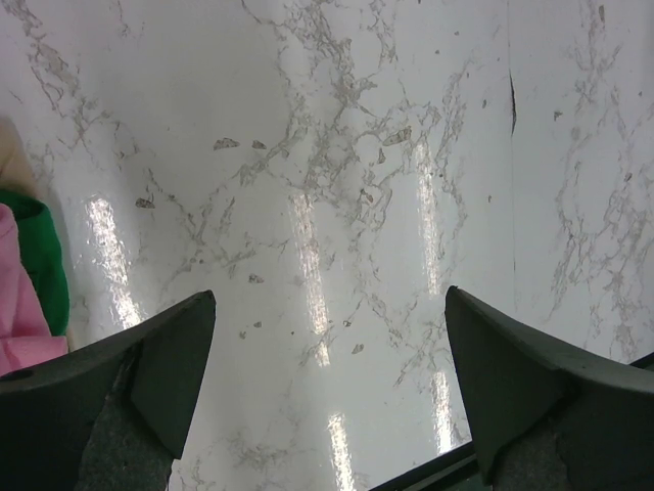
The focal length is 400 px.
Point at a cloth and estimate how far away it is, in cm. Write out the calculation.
Location: (42, 260)
Opposite edges: (20, 194), (67, 325)
Size in the image = sqrt((67 - 20)^2 + (325 - 194)^2) = 139 px
True size: about 7.4 cm
Distance from the camera = focal length * true size / size in the image = 400 * 7.4 / 139 = 21.3 cm
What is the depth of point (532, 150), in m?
0.356
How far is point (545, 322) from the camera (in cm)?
40.5
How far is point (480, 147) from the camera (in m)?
0.332
